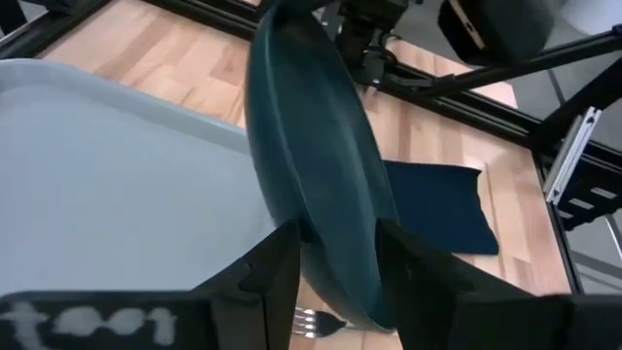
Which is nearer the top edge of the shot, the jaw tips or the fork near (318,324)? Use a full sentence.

The jaw tips are nearer the top of the shot than the fork near (318,324).

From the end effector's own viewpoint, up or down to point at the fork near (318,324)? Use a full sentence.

The gripper, to aim squarely at the fork near (318,324), must move in the image down.

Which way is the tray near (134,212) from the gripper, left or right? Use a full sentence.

For alignment with the tray near (134,212), the direction of travel is left.

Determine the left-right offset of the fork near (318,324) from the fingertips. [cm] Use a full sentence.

The horizontal offset in the image from the tool tip to the fork near (318,324) is 0.6 cm to the left.

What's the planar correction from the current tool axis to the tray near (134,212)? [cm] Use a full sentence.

The in-plane displacement from the gripper axis to the tray near (134,212) amounts to 18.3 cm to the left and 7.8 cm down.

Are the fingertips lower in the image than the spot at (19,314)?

No.

